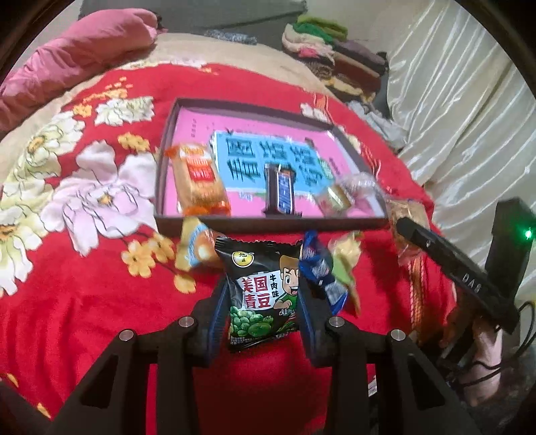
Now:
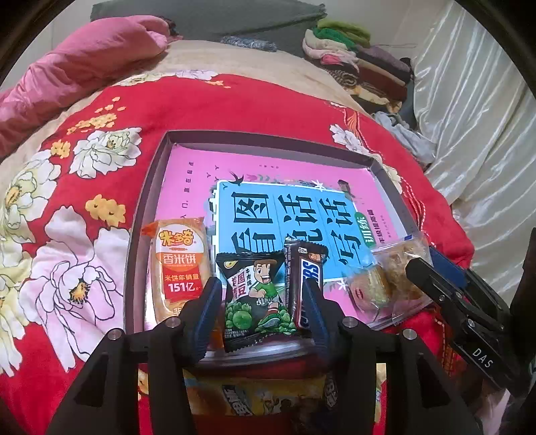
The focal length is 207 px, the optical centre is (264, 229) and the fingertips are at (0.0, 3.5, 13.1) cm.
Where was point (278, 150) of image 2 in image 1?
[259, 116]
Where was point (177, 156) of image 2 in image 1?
[183, 115]
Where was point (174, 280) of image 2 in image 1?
[195, 171]
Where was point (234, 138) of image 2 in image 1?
[226, 106]
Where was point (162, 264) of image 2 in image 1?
[186, 162]
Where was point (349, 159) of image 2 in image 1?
[314, 125]
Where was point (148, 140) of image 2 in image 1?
[158, 106]
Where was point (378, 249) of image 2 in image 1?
[336, 181]
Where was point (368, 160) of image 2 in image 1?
[329, 126]
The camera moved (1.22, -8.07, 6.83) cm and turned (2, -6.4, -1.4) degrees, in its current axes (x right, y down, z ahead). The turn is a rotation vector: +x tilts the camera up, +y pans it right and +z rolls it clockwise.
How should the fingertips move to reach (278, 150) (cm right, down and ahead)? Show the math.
In image 1: (259, 116)
Lens distortion: too large to triangulate
Depth ≈ 25.2 cm
Right of the camera ≈ 1.8 cm
Down from the camera ≈ -10.1 cm
Offset = (right, down, depth) - fingertips = (1.8, -10.1, 25.2) - (0.0, 3.5, 13.1) = (1.8, -13.6, 12.1) cm
Between the fingers? no
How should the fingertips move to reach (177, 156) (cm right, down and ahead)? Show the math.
In image 1: (183, 115)
Lens distortion: too large to triangulate
Depth ≈ 20.8 cm
Right of the camera ≈ -9.8 cm
Down from the camera ≈ -8.1 cm
Offset = (right, down, depth) - fingertips = (-9.8, -8.1, 20.8) - (0.0, 3.5, 13.1) = (-9.8, -11.6, 7.7) cm
Between the fingers? no
